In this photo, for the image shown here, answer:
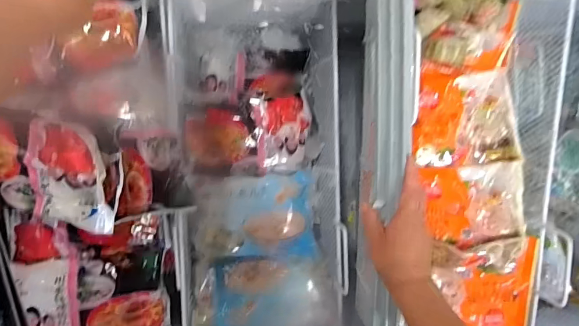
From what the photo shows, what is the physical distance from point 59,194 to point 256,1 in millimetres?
369

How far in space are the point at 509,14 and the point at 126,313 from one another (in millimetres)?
757

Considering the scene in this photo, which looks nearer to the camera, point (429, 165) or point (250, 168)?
point (429, 165)

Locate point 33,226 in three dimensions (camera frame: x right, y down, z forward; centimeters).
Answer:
(-37.2, 9.3, 59.2)

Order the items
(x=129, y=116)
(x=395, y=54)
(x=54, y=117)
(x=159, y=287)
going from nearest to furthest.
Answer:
(x=395, y=54) → (x=54, y=117) → (x=129, y=116) → (x=159, y=287)

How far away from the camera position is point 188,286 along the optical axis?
0.702 meters

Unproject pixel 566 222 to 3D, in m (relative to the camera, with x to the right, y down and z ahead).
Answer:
(0.492, 0.106, 0.724)

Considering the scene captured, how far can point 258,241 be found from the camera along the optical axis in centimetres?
68.9

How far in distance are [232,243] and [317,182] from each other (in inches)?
7.84

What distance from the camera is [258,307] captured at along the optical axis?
69.0 cm

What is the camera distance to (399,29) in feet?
1.509

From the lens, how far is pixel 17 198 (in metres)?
0.557

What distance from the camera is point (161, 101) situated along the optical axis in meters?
0.620

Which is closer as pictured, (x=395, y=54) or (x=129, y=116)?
(x=395, y=54)

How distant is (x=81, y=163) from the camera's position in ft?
1.695

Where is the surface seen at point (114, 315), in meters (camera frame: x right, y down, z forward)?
(-0.263, 0.229, 0.614)

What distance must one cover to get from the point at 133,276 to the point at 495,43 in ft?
2.201

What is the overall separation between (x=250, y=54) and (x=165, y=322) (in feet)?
1.621

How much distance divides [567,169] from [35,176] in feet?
2.729

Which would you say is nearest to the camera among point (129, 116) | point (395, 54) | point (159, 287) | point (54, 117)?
point (395, 54)

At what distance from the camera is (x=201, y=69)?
0.747 metres

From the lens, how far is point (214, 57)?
2.474ft

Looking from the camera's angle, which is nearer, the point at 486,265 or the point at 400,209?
the point at 400,209
